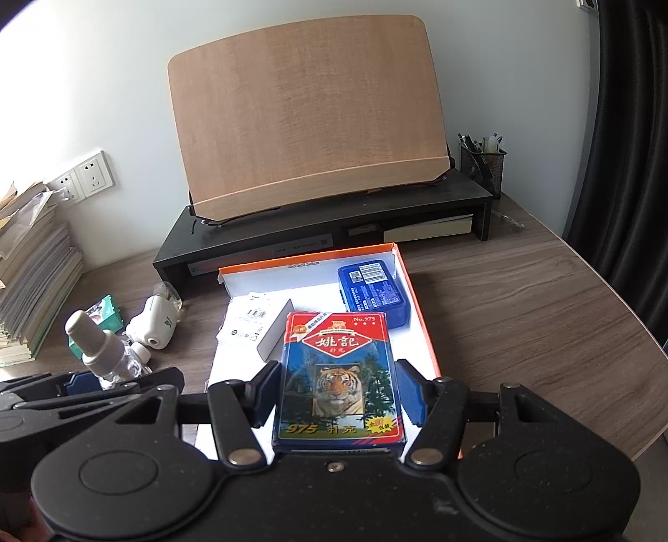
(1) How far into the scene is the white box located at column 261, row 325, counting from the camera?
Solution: 328 millimeters
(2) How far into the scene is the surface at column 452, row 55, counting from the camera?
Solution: 428 millimeters
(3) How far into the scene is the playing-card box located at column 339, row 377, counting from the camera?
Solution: 135 millimeters
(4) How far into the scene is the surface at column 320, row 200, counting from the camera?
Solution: 430 millimeters
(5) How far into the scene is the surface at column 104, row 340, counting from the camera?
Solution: 137 millimeters
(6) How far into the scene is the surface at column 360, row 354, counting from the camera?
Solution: 146 millimeters
